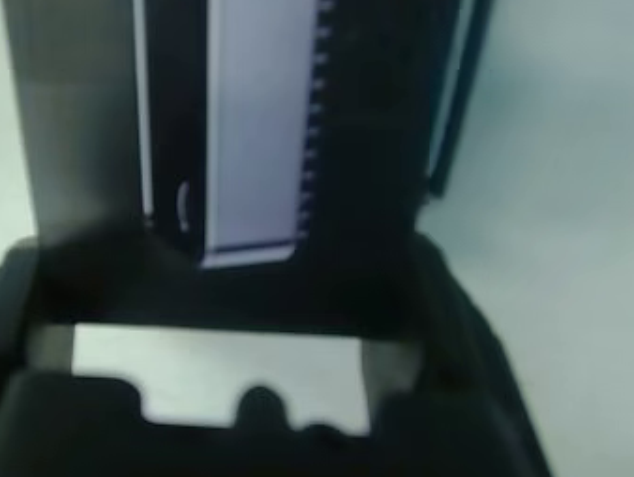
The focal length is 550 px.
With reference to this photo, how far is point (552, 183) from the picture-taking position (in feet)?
0.415

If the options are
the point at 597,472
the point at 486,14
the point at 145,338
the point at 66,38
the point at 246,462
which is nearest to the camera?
the point at 246,462

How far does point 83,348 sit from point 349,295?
0.080 metres

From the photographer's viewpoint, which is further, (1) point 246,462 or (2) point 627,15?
(2) point 627,15

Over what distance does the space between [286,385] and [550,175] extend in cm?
7.7

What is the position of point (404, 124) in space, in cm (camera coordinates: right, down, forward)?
(1.2, -1.6, 8.6)

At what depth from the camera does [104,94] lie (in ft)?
0.255

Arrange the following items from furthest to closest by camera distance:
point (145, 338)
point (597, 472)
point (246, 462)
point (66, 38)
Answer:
point (597, 472) → point (145, 338) → point (66, 38) → point (246, 462)

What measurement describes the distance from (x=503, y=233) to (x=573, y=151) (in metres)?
0.021

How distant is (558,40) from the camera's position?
0.116 metres

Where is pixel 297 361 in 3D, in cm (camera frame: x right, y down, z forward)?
(-0.5, 3.1, 14.0)

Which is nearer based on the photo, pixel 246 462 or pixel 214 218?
pixel 246 462

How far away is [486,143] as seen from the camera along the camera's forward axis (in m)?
0.123

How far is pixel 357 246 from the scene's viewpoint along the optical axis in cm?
9.3

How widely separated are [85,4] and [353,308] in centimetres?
6.2

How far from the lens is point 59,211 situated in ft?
0.277

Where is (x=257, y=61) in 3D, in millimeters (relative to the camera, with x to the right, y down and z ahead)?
(-8, -25, 79)

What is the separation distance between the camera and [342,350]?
14.0 cm

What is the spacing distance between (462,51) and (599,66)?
1.02 inches

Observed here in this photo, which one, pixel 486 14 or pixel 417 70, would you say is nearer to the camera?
pixel 417 70

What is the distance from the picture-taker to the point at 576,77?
0.391 ft

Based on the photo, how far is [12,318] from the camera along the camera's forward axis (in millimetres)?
75
